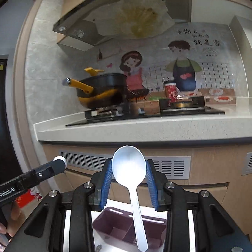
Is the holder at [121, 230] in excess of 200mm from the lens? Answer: yes
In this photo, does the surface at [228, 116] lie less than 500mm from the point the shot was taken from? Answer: yes
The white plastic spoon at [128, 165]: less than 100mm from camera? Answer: no
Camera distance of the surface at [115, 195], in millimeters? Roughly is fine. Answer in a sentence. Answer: Relative to the camera, the surface at [115, 195] sits at a depth of 437mm.
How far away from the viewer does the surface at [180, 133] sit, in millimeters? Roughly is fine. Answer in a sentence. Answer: The depth of the surface at [180, 133] is 264mm.
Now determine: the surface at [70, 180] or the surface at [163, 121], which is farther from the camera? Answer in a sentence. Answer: In this photo, of the surface at [70, 180] and the surface at [163, 121], the more distant one is the surface at [70, 180].
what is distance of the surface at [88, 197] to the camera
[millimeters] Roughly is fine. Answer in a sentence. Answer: Looking through the camera, the surface at [88, 197] is about 73mm away.
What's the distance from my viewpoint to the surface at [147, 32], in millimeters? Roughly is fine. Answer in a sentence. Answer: The camera sees the surface at [147, 32] at a depth of 652mm.
